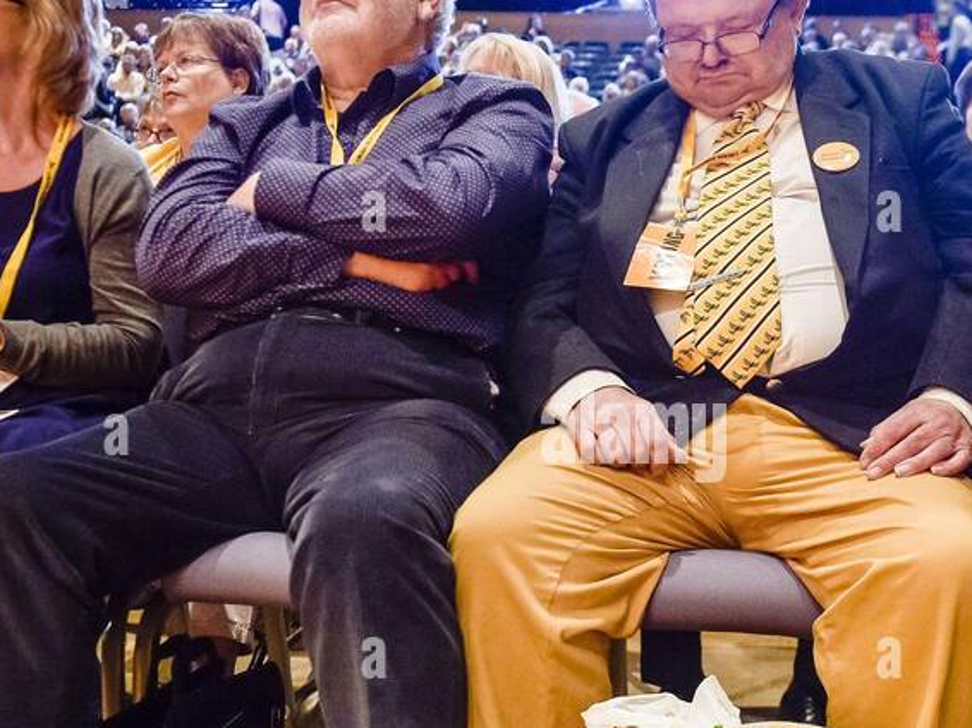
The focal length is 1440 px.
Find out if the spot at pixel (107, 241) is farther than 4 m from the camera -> No.
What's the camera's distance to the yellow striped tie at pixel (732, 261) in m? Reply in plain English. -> The yellow striped tie at pixel (732, 261) sits 1.68 m from the camera.
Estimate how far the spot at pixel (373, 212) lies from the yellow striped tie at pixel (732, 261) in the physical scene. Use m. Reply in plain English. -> The distance from the yellow striped tie at pixel (732, 261) to the spot at pixel (373, 212) is 0.41 m.
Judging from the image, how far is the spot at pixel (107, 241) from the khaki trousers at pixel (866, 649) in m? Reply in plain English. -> In the real scene, the spot at pixel (107, 241) and the khaki trousers at pixel (866, 649) are separated by 1.09 m, point to point.
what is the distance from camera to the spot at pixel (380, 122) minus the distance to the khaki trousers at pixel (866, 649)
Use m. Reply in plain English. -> The difference in camera distance, the spot at pixel (380, 122) minus the khaki trousers at pixel (866, 649), is 0.37 m.
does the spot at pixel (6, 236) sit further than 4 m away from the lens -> No.
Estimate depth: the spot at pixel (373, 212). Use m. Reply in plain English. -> The distance between the lens and the spot at pixel (373, 212) is 1.62 m.
